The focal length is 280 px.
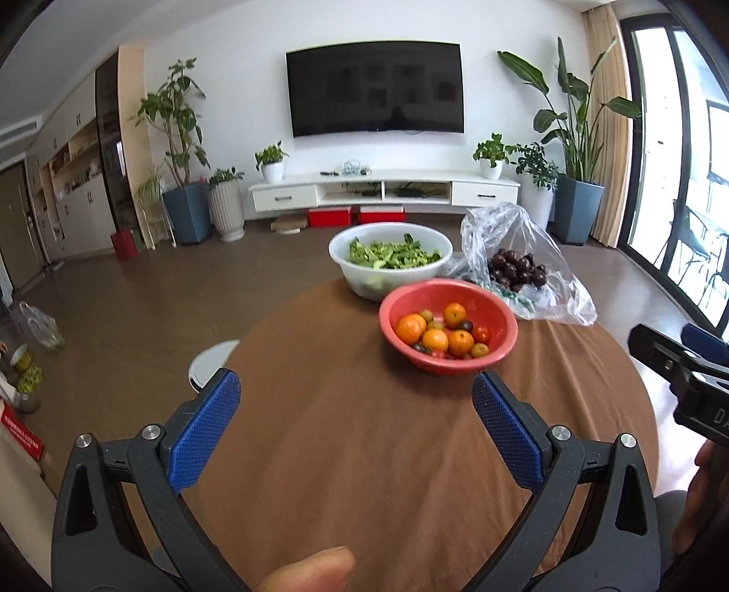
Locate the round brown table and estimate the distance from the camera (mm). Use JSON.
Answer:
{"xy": [364, 455], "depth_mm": 272}

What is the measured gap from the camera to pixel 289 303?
53.7 cm

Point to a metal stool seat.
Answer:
[208,364]

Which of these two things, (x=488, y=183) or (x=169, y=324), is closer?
(x=169, y=324)

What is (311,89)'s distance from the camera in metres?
1.755

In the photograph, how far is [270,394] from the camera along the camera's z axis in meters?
0.352

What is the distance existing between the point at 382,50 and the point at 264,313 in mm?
2047

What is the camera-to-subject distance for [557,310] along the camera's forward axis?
375 millimetres

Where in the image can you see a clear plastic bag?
(542,254)

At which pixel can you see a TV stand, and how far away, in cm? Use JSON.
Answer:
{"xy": [382, 188], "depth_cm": 194.3}

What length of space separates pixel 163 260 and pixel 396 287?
2.383m

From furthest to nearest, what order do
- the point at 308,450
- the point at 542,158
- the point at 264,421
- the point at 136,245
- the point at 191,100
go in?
1. the point at 136,245
2. the point at 191,100
3. the point at 542,158
4. the point at 264,421
5. the point at 308,450

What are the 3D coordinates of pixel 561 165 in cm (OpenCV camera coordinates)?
(173.9, -106.2, 173.3)

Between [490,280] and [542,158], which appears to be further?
[542,158]

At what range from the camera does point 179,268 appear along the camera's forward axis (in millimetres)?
1874

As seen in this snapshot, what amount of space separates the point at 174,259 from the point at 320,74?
75.76 inches

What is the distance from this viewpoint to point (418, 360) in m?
0.322

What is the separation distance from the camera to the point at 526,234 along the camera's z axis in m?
0.493

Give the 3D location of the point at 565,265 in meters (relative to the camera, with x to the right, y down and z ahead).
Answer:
(0.399, -0.050, 0.426)

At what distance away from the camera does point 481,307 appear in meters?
0.424

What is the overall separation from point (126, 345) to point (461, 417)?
1.632m
